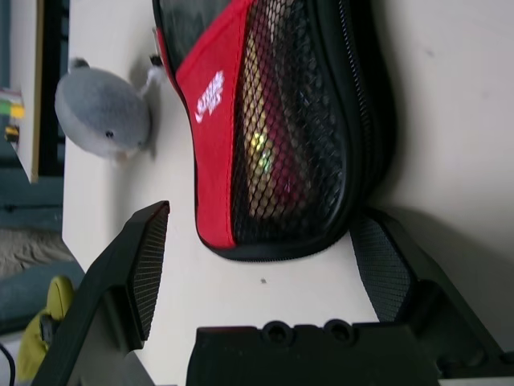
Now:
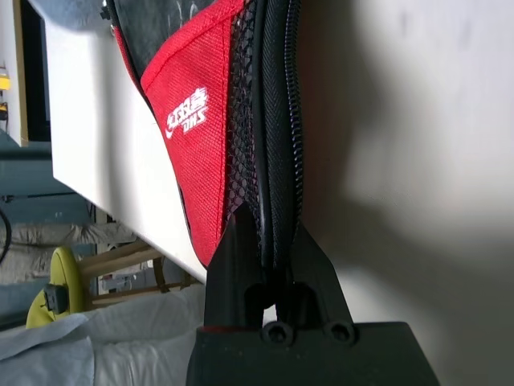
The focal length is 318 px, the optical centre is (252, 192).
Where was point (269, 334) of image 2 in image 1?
on the gripper
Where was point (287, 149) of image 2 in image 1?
moved
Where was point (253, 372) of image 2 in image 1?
on the gripper
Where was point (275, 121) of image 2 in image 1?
moved
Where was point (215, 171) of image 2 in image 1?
moved
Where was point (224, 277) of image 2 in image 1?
on the gripper
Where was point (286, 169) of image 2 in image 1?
moved
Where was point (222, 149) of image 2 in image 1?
moved
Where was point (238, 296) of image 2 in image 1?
on the gripper
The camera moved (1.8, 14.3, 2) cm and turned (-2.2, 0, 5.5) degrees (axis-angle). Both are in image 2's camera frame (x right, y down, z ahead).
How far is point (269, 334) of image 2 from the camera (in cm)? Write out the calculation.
Same point in image 1: it moves with the camera, so can't triangulate
Depth by eye ≈ 6.5 cm
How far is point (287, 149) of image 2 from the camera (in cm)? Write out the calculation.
Same point in image 1: it moved, so can't triangulate
Depth by eye ≈ 9.0 cm
